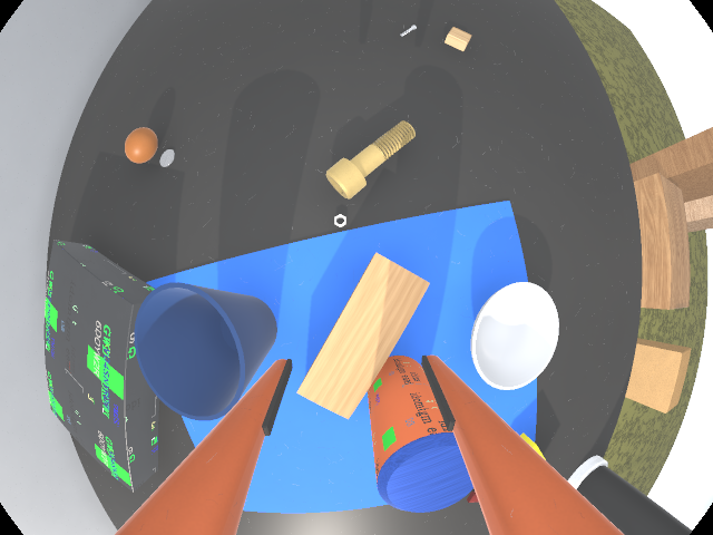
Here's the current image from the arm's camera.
The nut at (343,223) sits 0.224 meters from the camera.
The bolt at (368,161) sits 0.207 meters from the camera.
The surface at (628,391) sits 0.622 meters from the camera.
